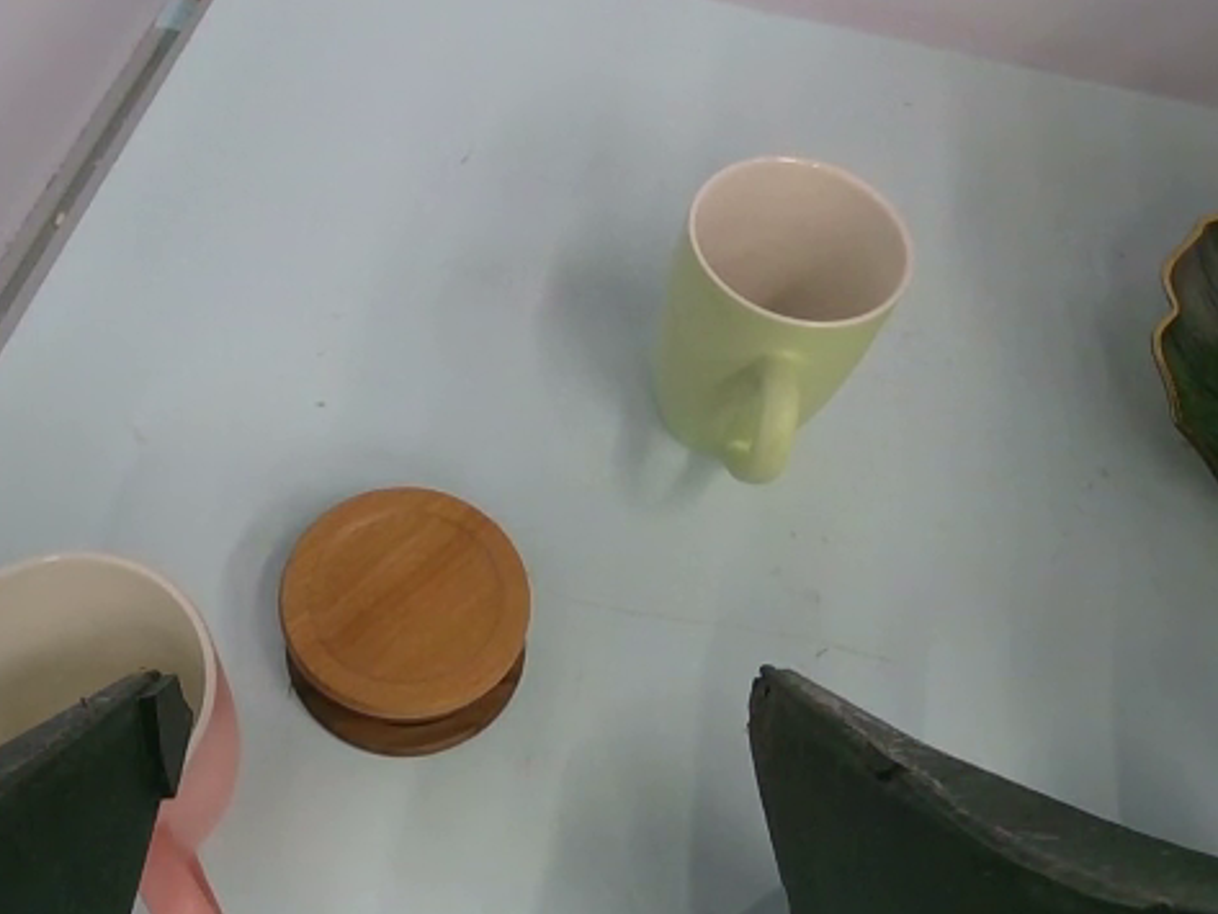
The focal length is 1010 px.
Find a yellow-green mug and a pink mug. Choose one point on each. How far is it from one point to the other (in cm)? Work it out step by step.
Yellow-green mug: pixel (796, 253), depth ≈ 39.1 cm
Pink mug: pixel (45, 632), depth ≈ 29.6 cm
Offset in the image plane ≈ 29.1 cm
Depth offset = 39.1 − 29.6 = 9.5 cm
Distance = √(offset in the image plane² + depth offset²) = √(29.1² + 9.5²) = 30.6 cm
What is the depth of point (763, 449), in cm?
34.7
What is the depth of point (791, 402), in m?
0.339
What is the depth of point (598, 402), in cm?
44.2
